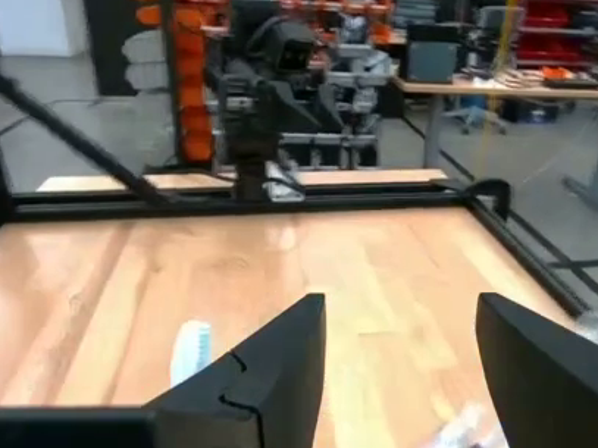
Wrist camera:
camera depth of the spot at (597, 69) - 2.584 metres
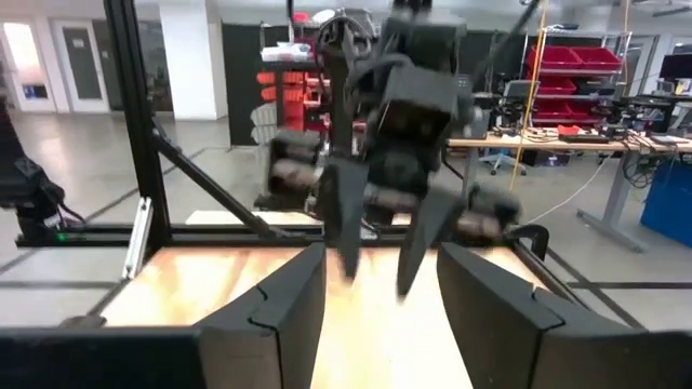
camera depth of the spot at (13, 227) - 2.542 metres
